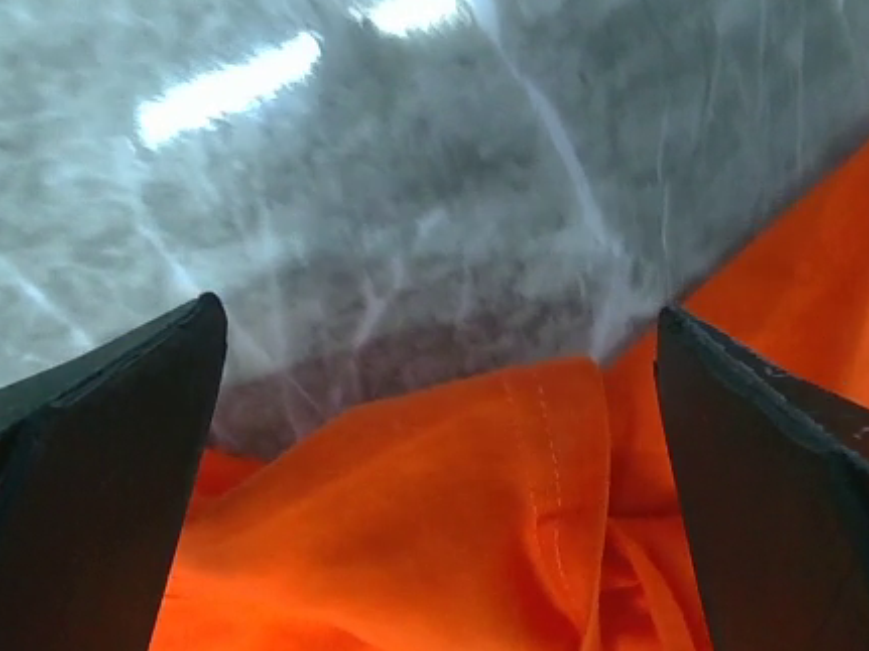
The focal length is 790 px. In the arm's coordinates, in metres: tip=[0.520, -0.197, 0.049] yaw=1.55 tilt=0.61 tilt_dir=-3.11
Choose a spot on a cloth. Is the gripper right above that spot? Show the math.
Cloth: at (474, 541)
Spot straight below the gripper: (449, 271)
Error right in the image ≈ 0.008 m
Error up in the image ≈ -0.046 m
Image right, in the arm's axes = (cos(yaw), sin(yaw)) = (cos(1.55), sin(1.55)) = (0.021, 1.000)
Image up, in the arm's axes = (-sin(yaw), cos(yaw)) = (-1.000, 0.021)
Move = error right × image right + error up × image up = 0.008 × (0.021, 1.000) + (-0.046) × (-1.000, 0.021) = (0.046, 0.007) m
Goal = tip + move = (0.520, -0.197) + (0.046, 0.007) = (0.566, -0.190) m
Length of the move = √(0.046² + 0.007²) = 0.047 m
Lined up (within 0.02 m)? 0.047 ≥ 0.02, so no
